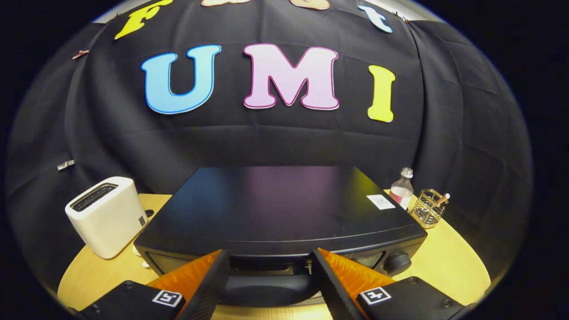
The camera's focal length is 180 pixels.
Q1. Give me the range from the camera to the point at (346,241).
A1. 149 mm

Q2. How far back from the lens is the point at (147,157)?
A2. 582 mm

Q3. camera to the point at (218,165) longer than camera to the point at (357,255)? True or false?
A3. true

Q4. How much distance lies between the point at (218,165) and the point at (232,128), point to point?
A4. 170 mm

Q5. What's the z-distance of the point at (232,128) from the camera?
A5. 631 mm

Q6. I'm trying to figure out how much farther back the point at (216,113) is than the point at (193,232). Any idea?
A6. 455 mm

